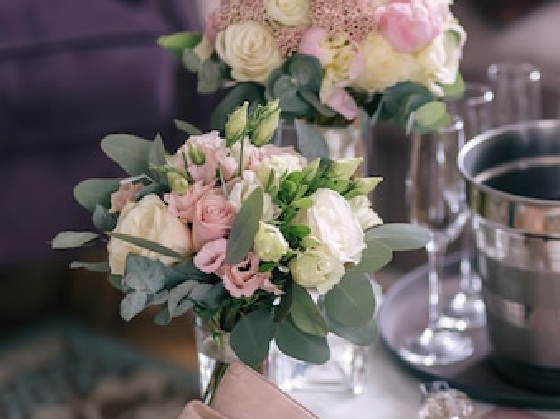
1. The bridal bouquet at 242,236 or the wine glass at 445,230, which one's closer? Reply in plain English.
Of the wine glass at 445,230 and the bridal bouquet at 242,236, the lower depth value goes to the bridal bouquet.
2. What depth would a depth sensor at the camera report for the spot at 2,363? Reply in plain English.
Relative to the camera, the spot at 2,363 sits at a depth of 2.51m.
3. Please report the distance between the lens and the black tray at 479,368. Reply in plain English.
The distance between the lens and the black tray at 479,368 is 1.84m.
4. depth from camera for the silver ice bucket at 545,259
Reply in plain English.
Relative to the camera, the silver ice bucket at 545,259 sits at a depth of 1.74m.
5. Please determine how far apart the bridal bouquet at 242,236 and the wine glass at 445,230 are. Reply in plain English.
The distance separating the bridal bouquet at 242,236 and the wine glass at 445,230 is roughly 0.37m.
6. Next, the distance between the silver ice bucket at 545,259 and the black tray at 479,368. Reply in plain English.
Taking depth into account, the silver ice bucket at 545,259 and the black tray at 479,368 are 0.15m apart.
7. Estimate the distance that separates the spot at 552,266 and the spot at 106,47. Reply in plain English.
The real-world distance between the spot at 552,266 and the spot at 106,47 is approximately 0.90m.
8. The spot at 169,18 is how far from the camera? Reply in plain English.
Looking through the camera, the spot at 169,18 is about 2.56m away.
